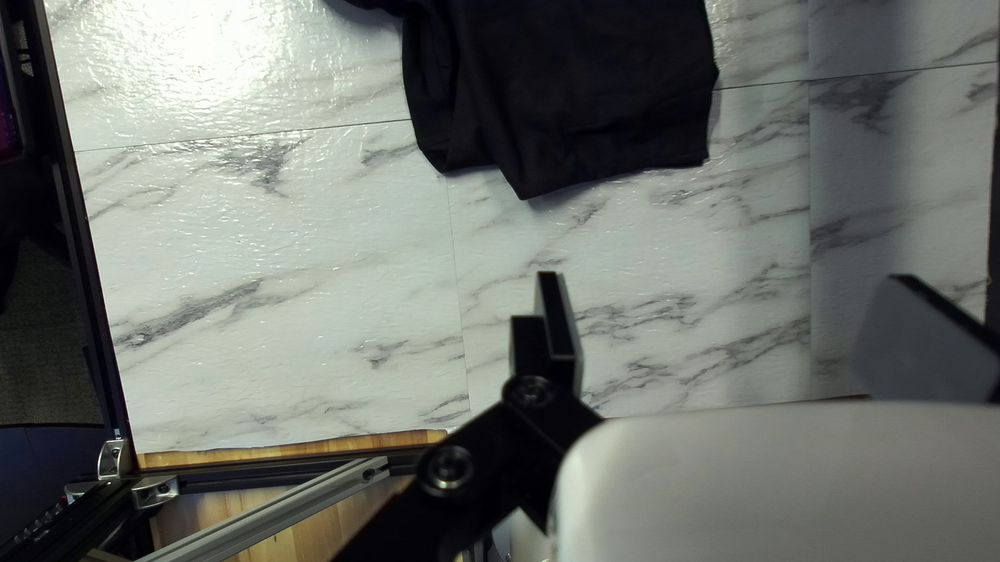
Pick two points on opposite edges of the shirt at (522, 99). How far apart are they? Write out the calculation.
Real size ≈ 24.8 cm
Edge pixels: (407, 99), (711, 99)
Apparent size = 711 − 407 = 304 px
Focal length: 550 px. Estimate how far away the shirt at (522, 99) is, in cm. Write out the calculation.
Depth = focal length × real size ÷ apparent size = 550 × 24.8 ÷ 304 = 44.9 cm
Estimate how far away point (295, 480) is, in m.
0.492
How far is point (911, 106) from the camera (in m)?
0.455
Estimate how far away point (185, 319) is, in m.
0.479
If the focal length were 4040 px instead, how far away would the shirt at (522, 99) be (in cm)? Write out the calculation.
Depth = focal length × real size ÷ apparent size = 4040 × 24.8 ÷ 304 = 329.6 cm
